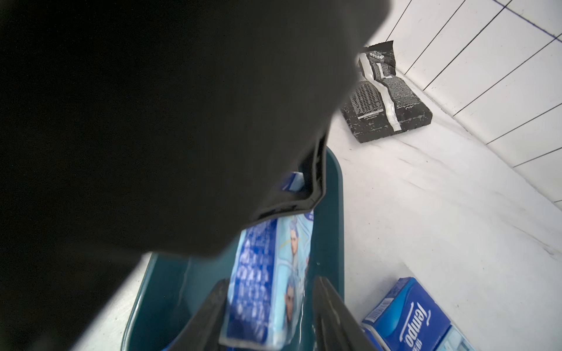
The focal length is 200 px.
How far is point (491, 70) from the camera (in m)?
0.33
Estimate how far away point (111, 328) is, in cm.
18.9
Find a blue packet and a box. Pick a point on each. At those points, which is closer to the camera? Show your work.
Blue packet: at (266, 288), depth ≈ 8.0 cm
Box: at (408, 324), depth ≈ 19.6 cm
Compare the depths: 8.0 < 19.6
Closer to the camera: blue packet
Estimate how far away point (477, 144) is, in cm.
35.3
